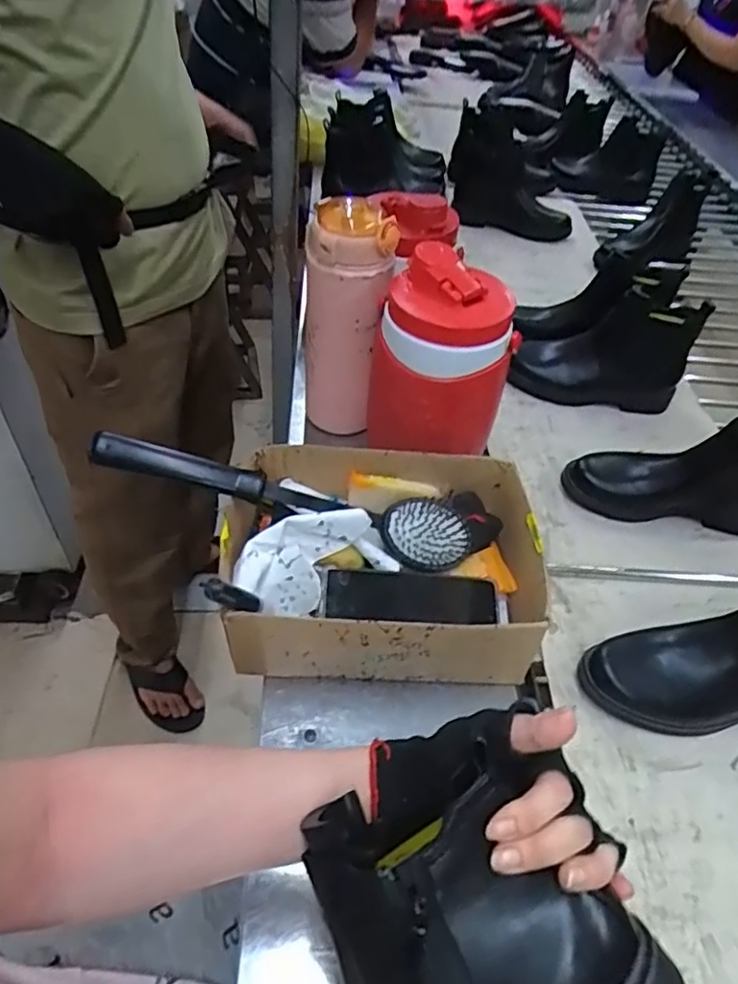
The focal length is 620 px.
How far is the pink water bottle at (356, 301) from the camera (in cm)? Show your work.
Opposite edges: (362, 197), (321, 431)
Real size: about 27.0 cm
Size in pixels = sqrt((362 - 321)^2 + (431 - 197)^2) = 238 px
Distance from the camera = focal length * real size / size in pixels = 620 * 27.0 / 238 = 70.3 cm
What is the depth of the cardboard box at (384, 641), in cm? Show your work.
Opposite edges: (219, 565), (544, 565)
Real size: about 30.8 cm
Size in pixels = 544 - 219 = 325 px
Distance from the camera = focal length * real size / size in pixels = 620 * 30.8 / 325 = 58.8 cm
